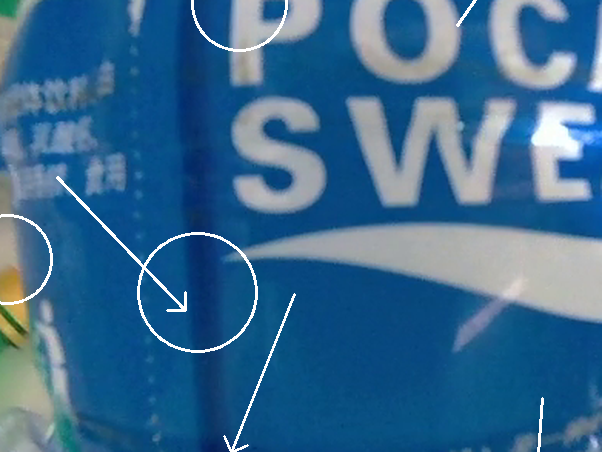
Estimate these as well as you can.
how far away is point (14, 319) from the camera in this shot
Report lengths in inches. approx. 9.9in
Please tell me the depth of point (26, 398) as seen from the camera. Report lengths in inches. approx. 10.0in
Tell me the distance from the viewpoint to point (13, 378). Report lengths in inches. approx. 10.0in
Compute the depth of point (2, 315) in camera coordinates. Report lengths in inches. approx. 9.8in
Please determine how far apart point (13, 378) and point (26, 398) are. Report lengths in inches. approx. 0.4in
